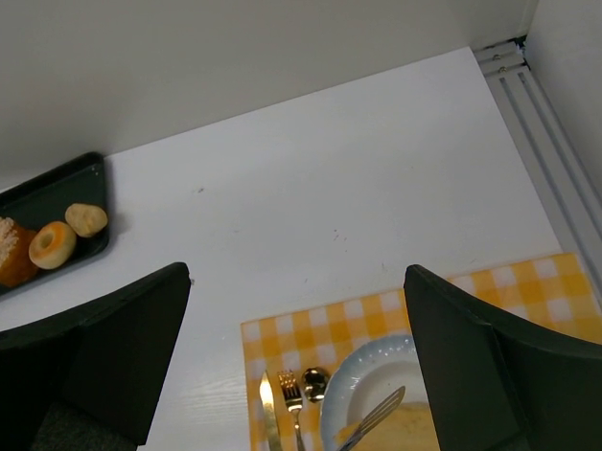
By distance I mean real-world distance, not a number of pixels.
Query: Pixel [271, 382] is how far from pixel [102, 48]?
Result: about 54.2 centimeters
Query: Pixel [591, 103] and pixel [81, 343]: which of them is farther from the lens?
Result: pixel [591, 103]
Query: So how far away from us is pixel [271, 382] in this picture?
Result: about 52.0 centimeters
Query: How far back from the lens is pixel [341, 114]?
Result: about 66.3 centimeters
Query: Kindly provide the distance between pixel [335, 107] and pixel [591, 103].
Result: about 37.9 centimeters
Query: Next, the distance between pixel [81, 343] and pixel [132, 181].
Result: about 72.5 centimeters
